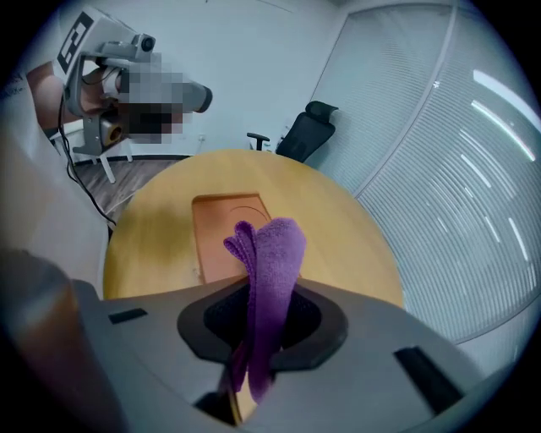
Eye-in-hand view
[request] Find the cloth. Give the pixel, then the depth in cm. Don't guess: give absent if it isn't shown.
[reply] (268, 257), 8 centimetres
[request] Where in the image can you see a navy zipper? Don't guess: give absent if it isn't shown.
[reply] absent
